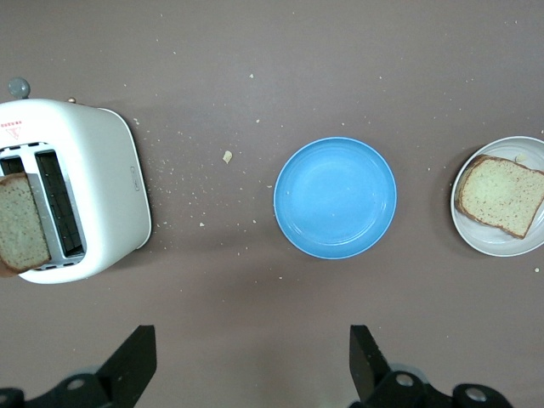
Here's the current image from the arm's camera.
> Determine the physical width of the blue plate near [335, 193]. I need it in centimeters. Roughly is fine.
Around 20 cm.
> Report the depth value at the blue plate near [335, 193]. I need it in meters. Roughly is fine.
Around 0.55 m.
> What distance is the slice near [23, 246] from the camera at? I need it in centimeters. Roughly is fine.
Around 36 cm.
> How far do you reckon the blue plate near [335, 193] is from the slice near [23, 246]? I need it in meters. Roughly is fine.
Around 0.43 m.
